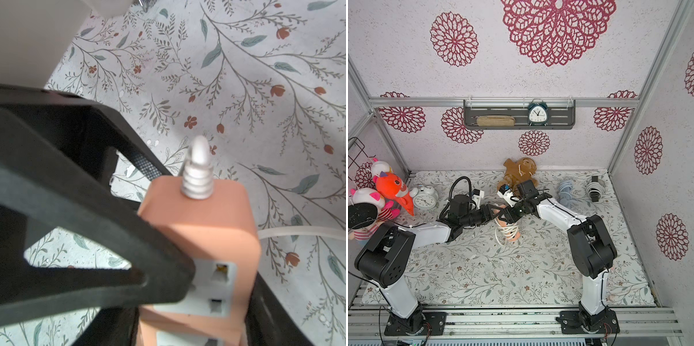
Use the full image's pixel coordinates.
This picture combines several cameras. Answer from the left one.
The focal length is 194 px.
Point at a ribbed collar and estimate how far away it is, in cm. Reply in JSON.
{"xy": [198, 179], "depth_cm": 7.3}
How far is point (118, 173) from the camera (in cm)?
26.0
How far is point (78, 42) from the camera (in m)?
0.360
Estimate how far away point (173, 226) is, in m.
0.064
